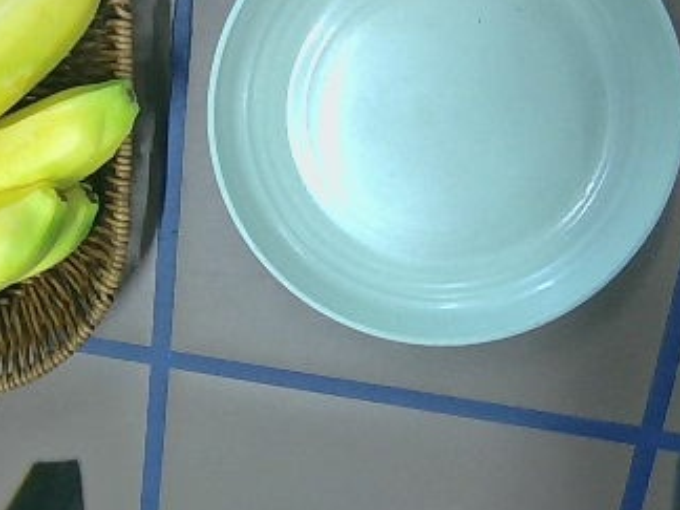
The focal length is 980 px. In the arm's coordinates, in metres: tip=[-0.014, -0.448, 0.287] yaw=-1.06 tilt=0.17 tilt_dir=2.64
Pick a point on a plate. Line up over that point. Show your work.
Plate: pixel (445, 116)
Where the gripper would land: (437, 139)
Gap right in the picture ≈ 0.004 m
Gap up in the picture ≈ 0.011 m
Picture right, in the arm's axes = (cos(yaw), sin(yaw)) = (cos(-1.06), sin(-1.06)) = (0.489, -0.872)
Picture up, in the arm's axes = (-sin(yaw), cos(yaw)) = (0.872, 0.489)
Move = gap right × picture right + gap up × picture up = 0.004 × (0.489, -0.872) + 0.011 × (0.872, 0.489) = (0.012, 0.002) m
Target = tip + move = (-0.014, -0.448) + (0.012, 0.002) = (-0.002, -0.446) m
Length of the move = √(0.012² + 0.002²) = 0.012 m
Already lined up (within 0.02 m)? 0.012 < 0.02, so yes
